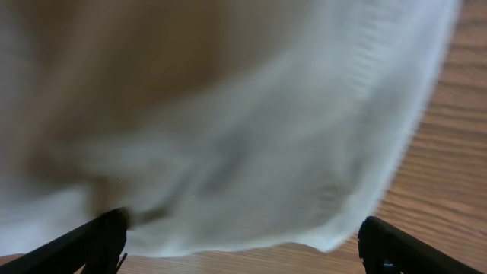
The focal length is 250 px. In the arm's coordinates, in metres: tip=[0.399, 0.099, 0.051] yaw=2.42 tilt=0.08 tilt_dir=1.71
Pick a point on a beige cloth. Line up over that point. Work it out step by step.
Beige cloth: pixel (217, 114)
Going straight down, the gripper lands at: (237, 148)
Error right in the image ≈ -0.011 m
Error up in the image ≈ 0.021 m
Image right, in the arm's axes = (cos(yaw), sin(yaw)) = (cos(2.42), sin(2.42)) = (-0.751, 0.661)
Image up, in the arm's axes = (-sin(yaw), cos(yaw)) = (-0.661, -0.751)
Move = error right · image right + error up · image up = -0.011 · (-0.751, 0.661) + 0.021 · (-0.661, -0.751) = (-0.006, -0.023) m
New position = tip + move = (0.399, 0.099) + (-0.006, -0.023) = (0.393, 0.076) m
Distance to move = √((-0.006)² + (-0.023)²) = 0.024 m
Lined up before the move (within 0.02 m)? 0.024 ≥ 0.02, so no
